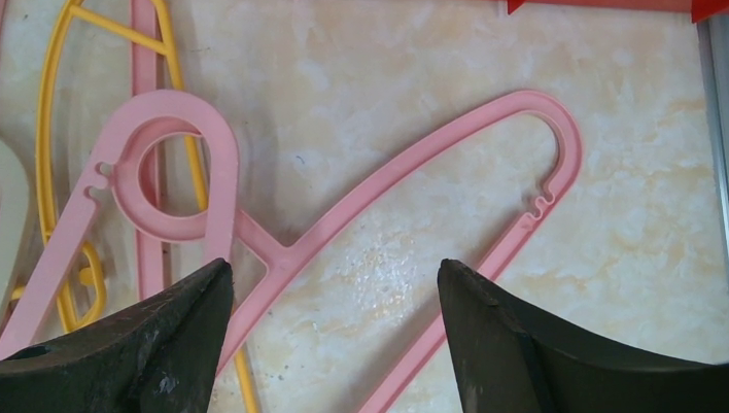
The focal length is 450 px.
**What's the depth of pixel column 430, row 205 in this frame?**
30.5 centimeters

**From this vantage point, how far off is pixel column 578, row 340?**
8.3 centimeters

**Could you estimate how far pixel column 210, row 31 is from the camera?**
28.2 centimeters

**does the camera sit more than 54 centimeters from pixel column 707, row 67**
No

